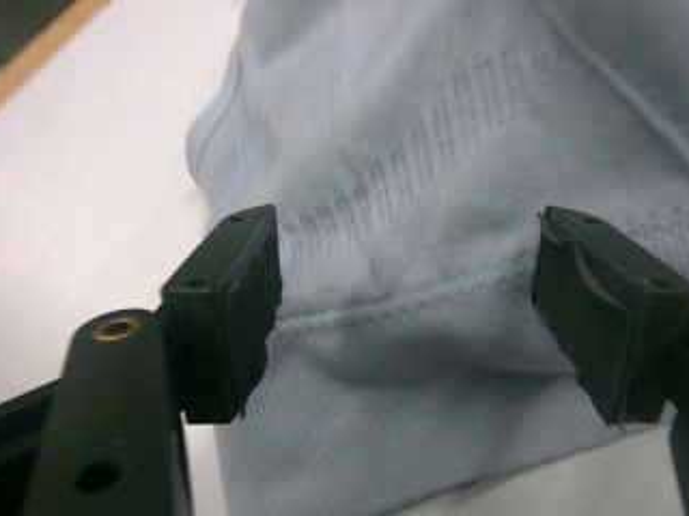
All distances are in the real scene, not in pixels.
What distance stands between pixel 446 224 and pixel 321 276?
40mm

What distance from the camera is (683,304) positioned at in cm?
6.9

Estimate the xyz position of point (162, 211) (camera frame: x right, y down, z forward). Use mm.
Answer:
(-78, -20, 206)

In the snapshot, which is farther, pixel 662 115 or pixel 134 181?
pixel 134 181

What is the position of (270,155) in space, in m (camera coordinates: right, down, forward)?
(-0.027, -0.037, 0.172)

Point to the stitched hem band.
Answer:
[405,312]

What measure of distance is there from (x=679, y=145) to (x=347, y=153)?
9.4 centimetres

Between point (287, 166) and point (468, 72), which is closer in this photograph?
point (468, 72)

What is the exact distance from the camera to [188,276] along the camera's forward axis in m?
0.081

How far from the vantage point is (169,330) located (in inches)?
3.09

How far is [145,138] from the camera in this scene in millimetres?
235

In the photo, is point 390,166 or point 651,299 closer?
point 651,299

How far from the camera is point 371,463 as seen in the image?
0.365 feet

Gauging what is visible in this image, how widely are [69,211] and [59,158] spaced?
1.74 inches

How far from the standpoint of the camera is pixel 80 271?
20.7cm

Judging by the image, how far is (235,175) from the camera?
0.181m

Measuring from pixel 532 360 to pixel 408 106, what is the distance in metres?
0.086

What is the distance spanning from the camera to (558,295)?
0.299ft
